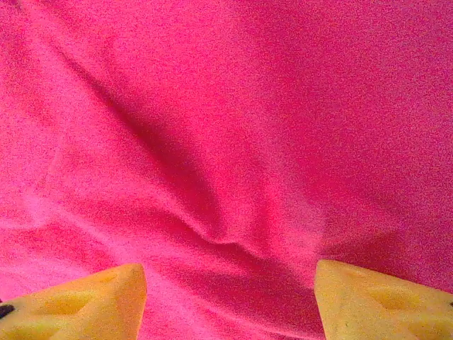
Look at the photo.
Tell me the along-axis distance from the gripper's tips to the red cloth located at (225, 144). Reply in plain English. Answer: Along the tool axis, the red cloth sits beyond the tool tip by 0.9 inches.
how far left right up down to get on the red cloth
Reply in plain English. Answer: Relative to where the gripper currently aims, the red cloth lies 0.1 inches left and 1.5 inches up.
